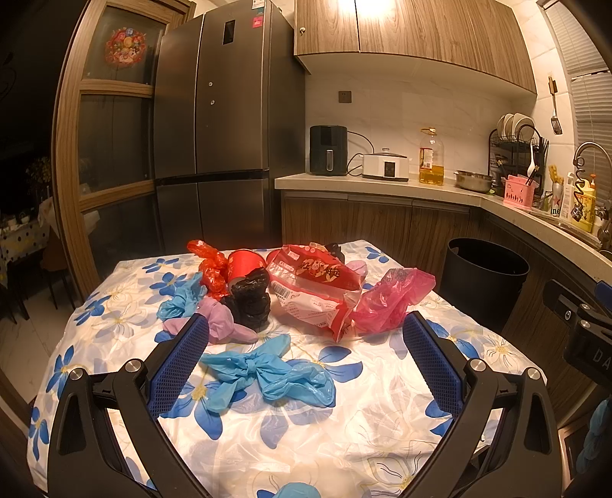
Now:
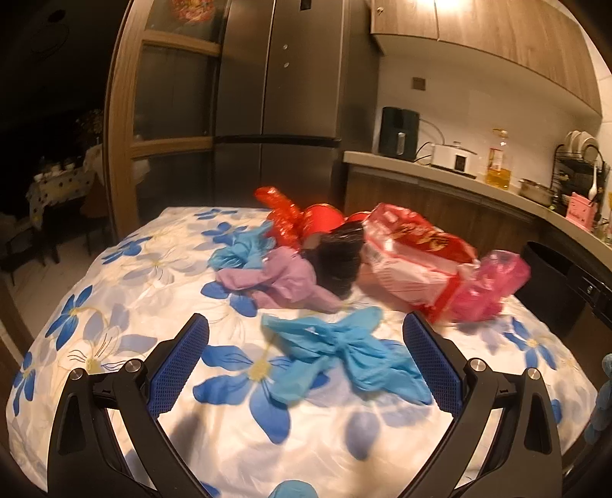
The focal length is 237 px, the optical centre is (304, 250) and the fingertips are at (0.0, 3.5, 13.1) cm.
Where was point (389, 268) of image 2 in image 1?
[292, 302]
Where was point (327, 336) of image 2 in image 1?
[240, 363]
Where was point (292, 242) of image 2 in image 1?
[220, 287]
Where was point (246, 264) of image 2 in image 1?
[184, 313]
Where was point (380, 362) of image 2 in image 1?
[280, 379]
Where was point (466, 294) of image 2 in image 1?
[365, 312]
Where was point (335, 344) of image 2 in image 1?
[247, 368]
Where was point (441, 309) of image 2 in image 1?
[338, 330]
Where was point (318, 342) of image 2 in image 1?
[235, 368]
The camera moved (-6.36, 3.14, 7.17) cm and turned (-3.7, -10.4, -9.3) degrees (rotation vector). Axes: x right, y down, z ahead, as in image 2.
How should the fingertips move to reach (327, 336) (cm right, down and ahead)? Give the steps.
Same point in image 1: (240, 363)
Lens distortion: too large to triangulate
Depth by eye ≈ 18.1 cm
Right of the camera ≈ 1.9 cm
Down from the camera ≈ 6.9 cm
From the fingertips = (right, down, depth) − fingertips = (1.9, 6.9, 18.1) − (0.0, 3.5, 13.1) = (1.9, 3.4, 5.0) cm
Between the fingers? no
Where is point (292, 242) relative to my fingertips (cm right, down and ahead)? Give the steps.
Same point in image 1: (220, 287)
Lens distortion: too large to triangulate
Depth by eye ≈ 34.8 cm
Right of the camera = (x − centre x) × depth / focal length = (292 − 304) × 34.8 / 237 = -1.8 cm
Down from the camera = (y − centre y) × depth / focal length = (242 − 250) × 34.8 / 237 = -1.2 cm
From the fingertips = (right, down, depth) − fingertips = (-1.8, -1.2, 34.8) − (0.0, 3.5, 13.1) = (-1.8, -4.7, 21.7) cm
Between the fingers? no
